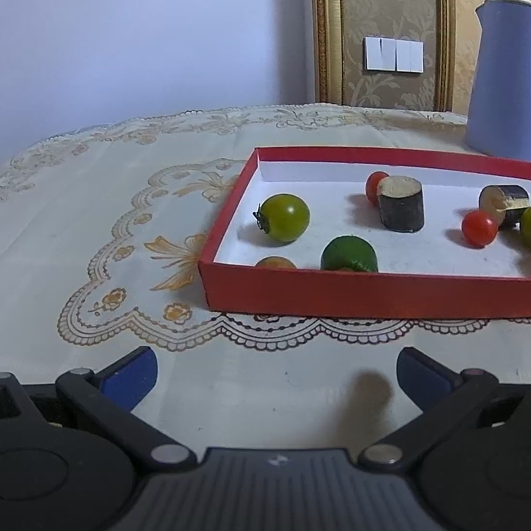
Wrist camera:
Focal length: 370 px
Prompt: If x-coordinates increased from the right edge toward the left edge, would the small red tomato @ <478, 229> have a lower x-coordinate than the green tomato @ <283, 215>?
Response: Yes

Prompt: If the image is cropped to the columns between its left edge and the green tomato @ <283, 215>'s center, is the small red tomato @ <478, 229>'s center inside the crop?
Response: No

